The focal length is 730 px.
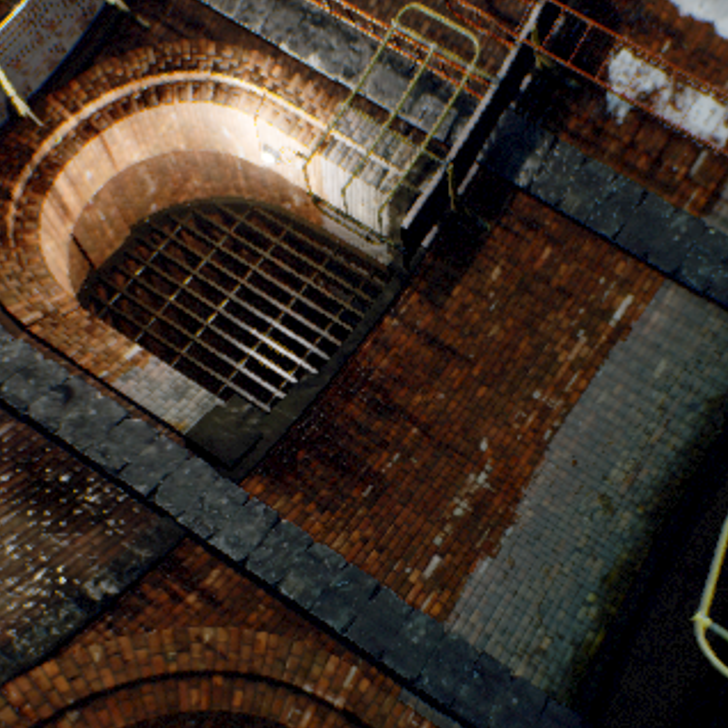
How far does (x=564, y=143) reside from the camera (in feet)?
28.7

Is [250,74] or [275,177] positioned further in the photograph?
[275,177]

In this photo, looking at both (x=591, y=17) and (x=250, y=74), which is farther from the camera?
(x=250, y=74)

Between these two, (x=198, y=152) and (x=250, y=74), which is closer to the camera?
(x=250, y=74)

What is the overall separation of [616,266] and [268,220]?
6135mm

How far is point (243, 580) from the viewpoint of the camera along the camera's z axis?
6.82 meters

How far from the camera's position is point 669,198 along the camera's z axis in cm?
858

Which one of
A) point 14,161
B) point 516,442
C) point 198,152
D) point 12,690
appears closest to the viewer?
point 12,690

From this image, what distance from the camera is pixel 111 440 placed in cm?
740

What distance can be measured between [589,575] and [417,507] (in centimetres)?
197

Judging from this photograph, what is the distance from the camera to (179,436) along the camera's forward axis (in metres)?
7.80

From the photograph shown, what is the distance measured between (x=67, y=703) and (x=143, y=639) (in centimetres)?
77

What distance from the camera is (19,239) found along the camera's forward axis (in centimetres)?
913

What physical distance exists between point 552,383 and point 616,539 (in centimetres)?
191

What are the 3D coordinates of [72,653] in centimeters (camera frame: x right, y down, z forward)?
(-231, 233, 569)

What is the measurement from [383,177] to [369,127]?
592 millimetres

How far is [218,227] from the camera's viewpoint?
494 inches

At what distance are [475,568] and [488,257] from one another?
3.72m

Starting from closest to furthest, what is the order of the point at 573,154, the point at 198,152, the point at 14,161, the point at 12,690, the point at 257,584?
the point at 12,690 → the point at 257,584 → the point at 573,154 → the point at 14,161 → the point at 198,152

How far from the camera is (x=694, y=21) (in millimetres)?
8474

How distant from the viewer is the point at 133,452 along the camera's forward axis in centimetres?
735

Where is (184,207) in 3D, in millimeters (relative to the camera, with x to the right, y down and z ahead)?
(-2857, -2405, 12647)

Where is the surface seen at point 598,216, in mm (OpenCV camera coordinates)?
(2707, -1615, 8560)
